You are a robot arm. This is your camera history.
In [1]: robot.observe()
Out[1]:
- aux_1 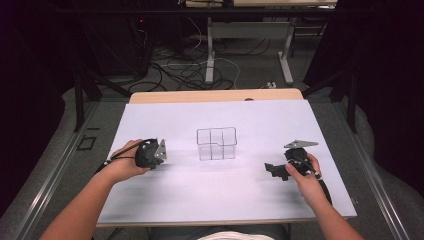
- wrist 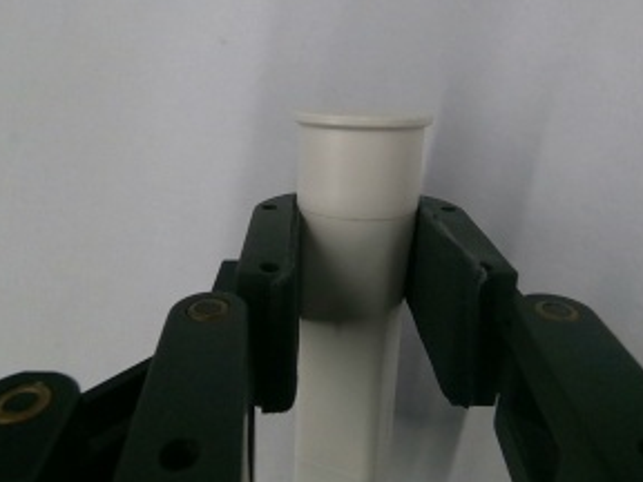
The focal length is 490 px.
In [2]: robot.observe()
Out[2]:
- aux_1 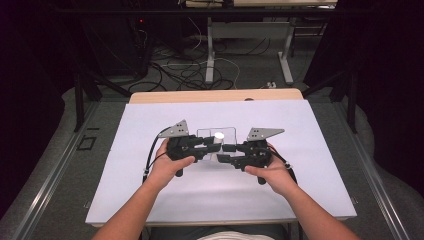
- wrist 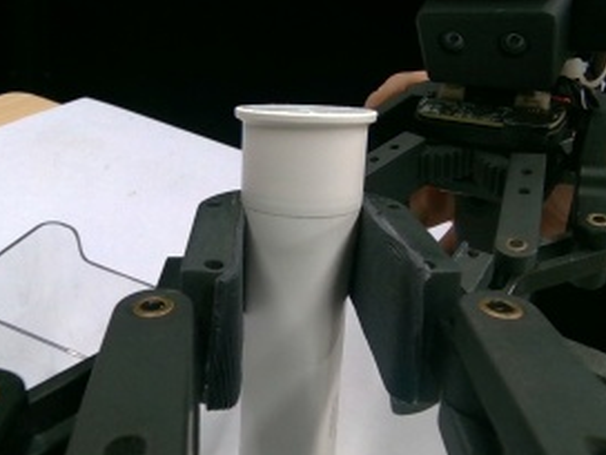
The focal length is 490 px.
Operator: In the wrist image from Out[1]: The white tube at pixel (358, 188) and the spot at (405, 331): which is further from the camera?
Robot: the spot at (405, 331)
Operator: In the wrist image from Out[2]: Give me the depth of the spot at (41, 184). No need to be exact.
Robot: 39 cm
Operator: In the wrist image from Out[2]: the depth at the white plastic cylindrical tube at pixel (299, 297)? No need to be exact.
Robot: 10 cm
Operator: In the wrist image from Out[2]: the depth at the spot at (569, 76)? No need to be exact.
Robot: 18 cm
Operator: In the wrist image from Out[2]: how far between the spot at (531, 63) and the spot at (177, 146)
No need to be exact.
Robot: 42 cm
